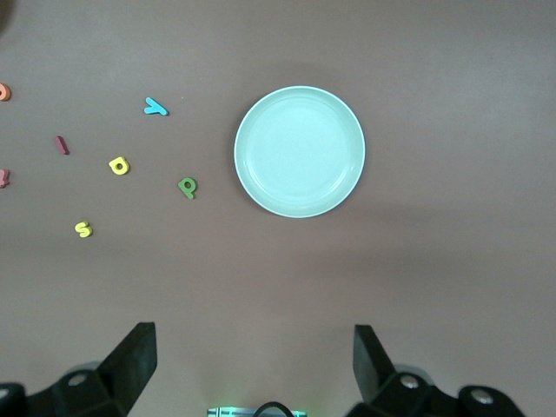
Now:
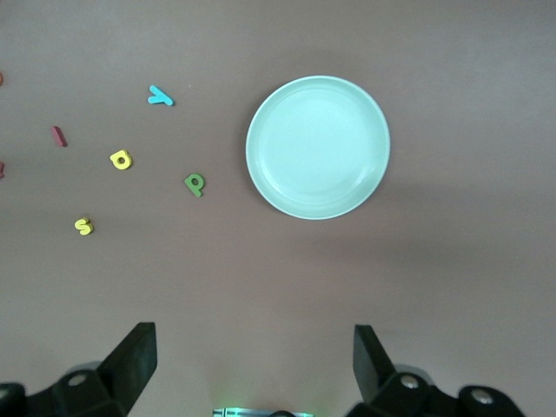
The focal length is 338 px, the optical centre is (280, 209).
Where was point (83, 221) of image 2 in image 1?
[83, 224]
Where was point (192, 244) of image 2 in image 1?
[186, 244]
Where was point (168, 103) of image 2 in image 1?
[163, 113]
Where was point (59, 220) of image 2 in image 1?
[60, 223]
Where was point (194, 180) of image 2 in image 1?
[187, 183]
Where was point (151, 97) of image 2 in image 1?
[147, 108]
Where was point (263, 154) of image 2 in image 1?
[250, 158]
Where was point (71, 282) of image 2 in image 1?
[71, 284]
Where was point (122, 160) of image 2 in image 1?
[120, 166]
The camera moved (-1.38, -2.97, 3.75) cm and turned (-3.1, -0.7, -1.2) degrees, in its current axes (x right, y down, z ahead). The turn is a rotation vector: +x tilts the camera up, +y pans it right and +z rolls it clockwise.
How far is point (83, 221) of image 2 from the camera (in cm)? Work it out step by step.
Match in image 1: (83, 224)
Lens distortion: small
Corrected for the turn = (83, 224) rotated by (3.1, 0.7, 1.2) degrees = (89, 202)
Parallax in y = 202 − 221 = -19 px
Pixels from centre = 202 − 209 = -7 px
Depth = (focal length × move down − pixels from centre × move ahead) ÷ parallax = (338 × (-2.97) − (-7) × 3.75) ÷ (-19) = (-1003.86 − (-26.25)) ÷ (-19) = -977.61 ÷ (-19) = 51.5 cm
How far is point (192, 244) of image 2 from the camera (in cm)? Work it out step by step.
Match in image 1: (186, 244)
Lens distortion: small
Corrected for the turn = (186, 244) rotated by (3.1, 0.7, 1.2) degrees = (190, 224)
Parallax in y = 224 − 244 = -20 px
Pixels from centre = 224 − 209 = 15 px
Depth = (focal length × move down − pixels from centre × move ahead) ÷ parallax = (338 × (-2.97) − 15 × 3.75) ÷ (-20) = (-1003.86 − 56.25) ÷ (-20) = -1060.11 ÷ (-20) = 53.0 cm
